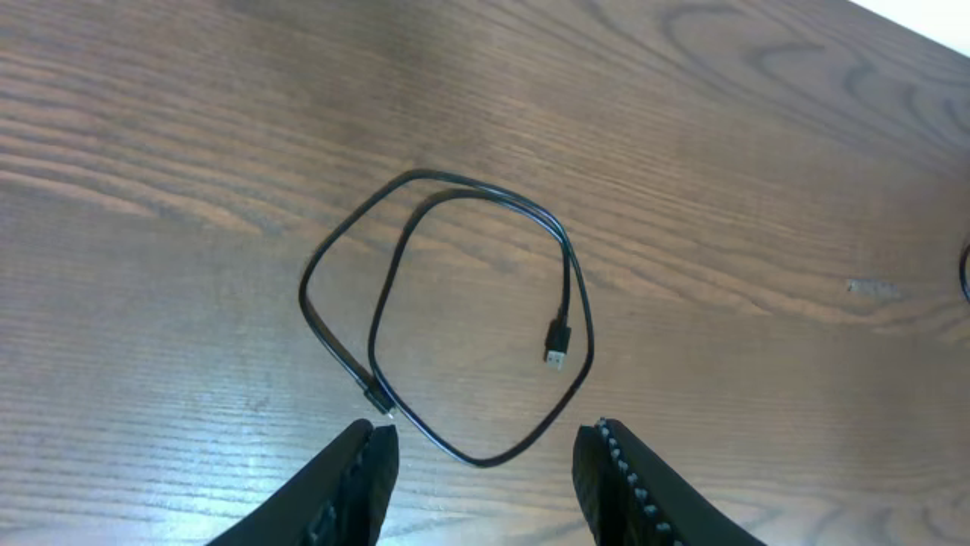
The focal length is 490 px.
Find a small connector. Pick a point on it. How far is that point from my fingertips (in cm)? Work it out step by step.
Where the fingertips would meet: at (483, 447), depth: about 9.5 cm
Small connector: at (556, 338), depth: about 38.2 cm
Ahead = object depth - fingertip depth = 38.2 - 9.5 = 28.7 cm
Right of the fingertips: about 5.4 cm
Down from the fingertips: about 1.7 cm
Distance = sqrt(ahead^2 + right^2 + down^2) = sqrt(28.7^2 + 5.4^2 + 1.7^2) = 29.3 cm
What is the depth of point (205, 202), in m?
0.31
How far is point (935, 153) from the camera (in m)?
0.56
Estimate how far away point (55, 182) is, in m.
0.28
